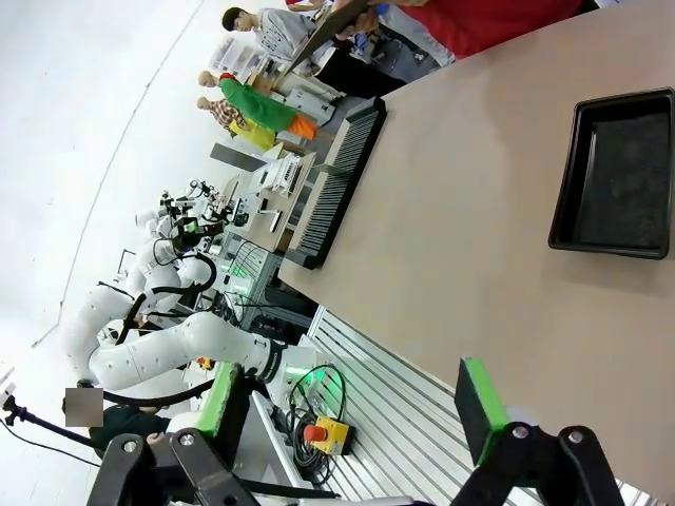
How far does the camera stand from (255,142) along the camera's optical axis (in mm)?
4731

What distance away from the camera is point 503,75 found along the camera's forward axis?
56.8 centimetres

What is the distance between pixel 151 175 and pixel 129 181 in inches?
12.79

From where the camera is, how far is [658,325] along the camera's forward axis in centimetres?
24.6

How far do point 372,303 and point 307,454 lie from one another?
0.49 meters

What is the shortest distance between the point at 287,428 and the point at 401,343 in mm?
668

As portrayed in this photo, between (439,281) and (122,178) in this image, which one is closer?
(439,281)

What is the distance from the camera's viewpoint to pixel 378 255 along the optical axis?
72.3 centimetres

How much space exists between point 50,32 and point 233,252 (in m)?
4.43

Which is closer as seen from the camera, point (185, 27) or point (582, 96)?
point (582, 96)

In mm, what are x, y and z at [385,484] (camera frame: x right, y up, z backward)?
(91, -441, -656)

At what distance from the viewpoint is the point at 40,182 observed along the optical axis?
3.93 m

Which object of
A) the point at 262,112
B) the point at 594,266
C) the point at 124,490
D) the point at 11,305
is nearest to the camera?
the point at 124,490

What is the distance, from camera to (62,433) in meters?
0.47

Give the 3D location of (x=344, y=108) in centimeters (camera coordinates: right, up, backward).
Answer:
(6.4, 194.5, -457.8)

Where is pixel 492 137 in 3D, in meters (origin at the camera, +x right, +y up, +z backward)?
(0.242, 0.195, -0.548)

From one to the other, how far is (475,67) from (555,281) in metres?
0.50

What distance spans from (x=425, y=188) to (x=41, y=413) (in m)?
3.85

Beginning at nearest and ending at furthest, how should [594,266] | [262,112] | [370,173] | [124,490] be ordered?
1. [124,490]
2. [594,266]
3. [370,173]
4. [262,112]

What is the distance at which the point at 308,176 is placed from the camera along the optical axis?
198.8 centimetres

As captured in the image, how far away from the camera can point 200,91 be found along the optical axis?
4.65 m

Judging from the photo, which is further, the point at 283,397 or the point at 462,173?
the point at 283,397

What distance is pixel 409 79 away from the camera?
10.545 feet
